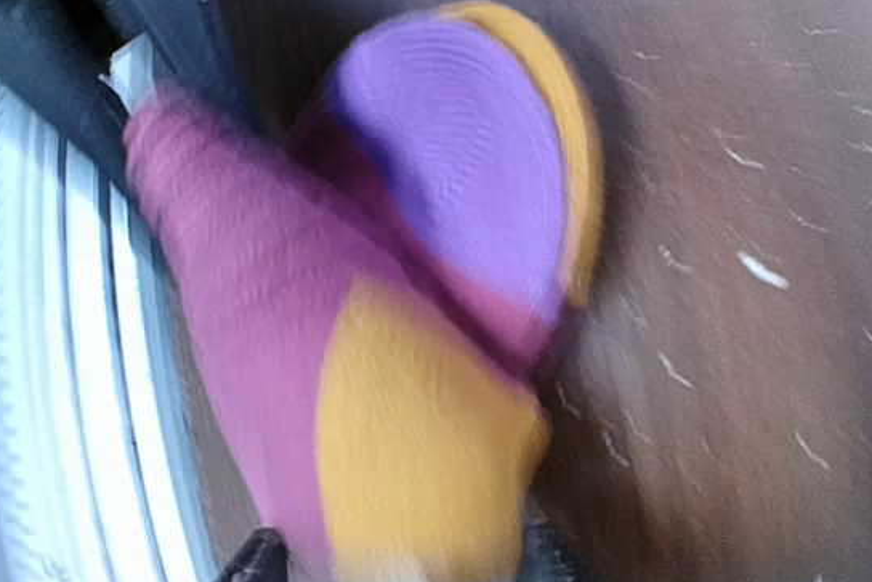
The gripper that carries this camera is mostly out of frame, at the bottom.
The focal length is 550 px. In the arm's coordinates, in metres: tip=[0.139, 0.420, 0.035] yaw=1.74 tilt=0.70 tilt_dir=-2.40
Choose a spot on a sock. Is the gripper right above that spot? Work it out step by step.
Sock: pixel (385, 446)
Spot straight below the gripper: (404, 556)
Gap right in the picture ≈ 0.006 m, after correcting for the viewing angle (in raw pixels, the point is left of the landing spot)
Gap up in the picture ≈ 0.024 m
Picture right, in the arm's axes = (cos(yaw), sin(yaw)) = (cos(1.74), sin(1.74)) = (-0.168, 0.986)
Picture up, in the arm's axes = (-sin(yaw), cos(yaw)) = (-0.986, -0.168)
Move = gap right · picture right + gap up · picture up = 0.006 · (-0.168, 0.986) + 0.024 · (-0.986, -0.168) = (-0.025, 0.002) m
Goal = tip + move = (0.139, 0.420) + (-0.025, 0.002) = (0.114, 0.422) m
Length of the move = √((-0.025)² + 0.002²) = 0.025 m
Lined up (within 0.02 m)? 0.025 ≥ 0.02, so no
